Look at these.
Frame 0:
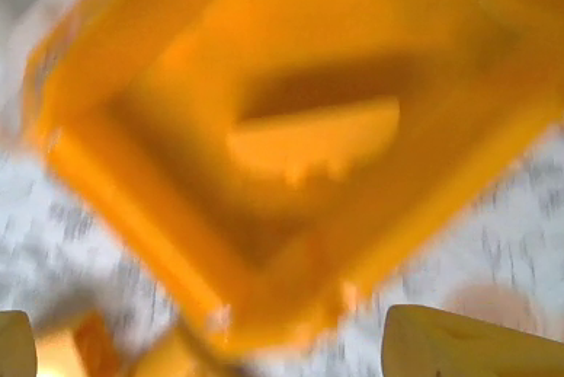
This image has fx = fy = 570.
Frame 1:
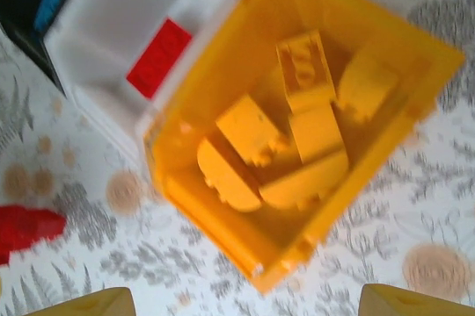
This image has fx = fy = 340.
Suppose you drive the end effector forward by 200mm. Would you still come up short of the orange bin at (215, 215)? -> no
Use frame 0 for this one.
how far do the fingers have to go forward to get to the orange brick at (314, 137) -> 114mm forward.
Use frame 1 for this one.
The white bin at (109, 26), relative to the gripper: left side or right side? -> Easy: left.
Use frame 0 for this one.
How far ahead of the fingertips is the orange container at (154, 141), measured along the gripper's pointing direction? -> 152mm in the pointing direction.
